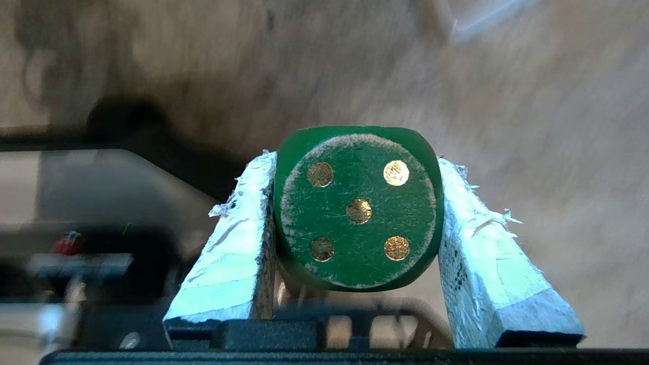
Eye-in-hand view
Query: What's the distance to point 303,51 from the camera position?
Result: 50.5 centimeters.
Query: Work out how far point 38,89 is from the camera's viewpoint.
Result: 55.5 centimeters.
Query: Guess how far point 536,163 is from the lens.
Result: 58.1 centimeters.
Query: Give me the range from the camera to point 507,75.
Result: 51.0 centimeters.
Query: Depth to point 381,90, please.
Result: 52.8 centimeters.
